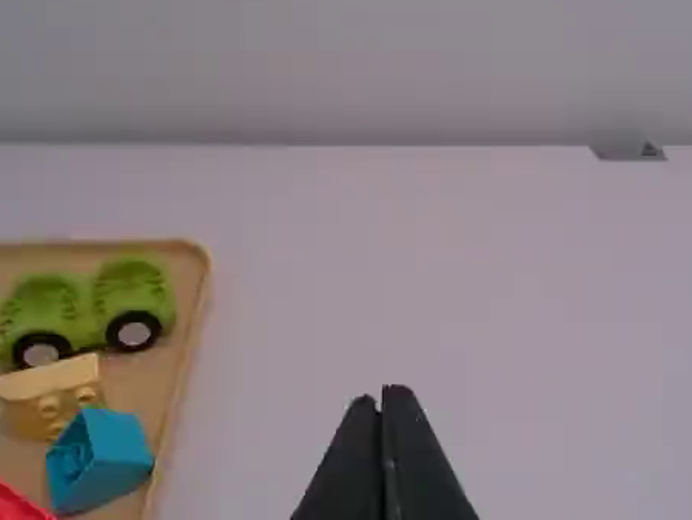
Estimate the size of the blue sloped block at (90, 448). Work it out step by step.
Physical size ≈ 4.1 cm
Opposite edges: (78, 414), (109, 502)
Size in the image = √((109 - 78)² + (502 - 414)²) = 93 px
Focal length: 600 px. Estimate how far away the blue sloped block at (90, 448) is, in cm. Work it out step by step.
Distance = focal length · physical size / size in the image = 600 · 4.1 / 93 = 26.5 cm
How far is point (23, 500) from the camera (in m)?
0.25
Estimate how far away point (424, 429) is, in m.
0.08
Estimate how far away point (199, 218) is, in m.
0.46
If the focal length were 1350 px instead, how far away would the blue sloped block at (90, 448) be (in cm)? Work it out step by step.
Distance = focal length · physical size / size in the image = 1350 · 4.1 / 93 = 59.5 cm
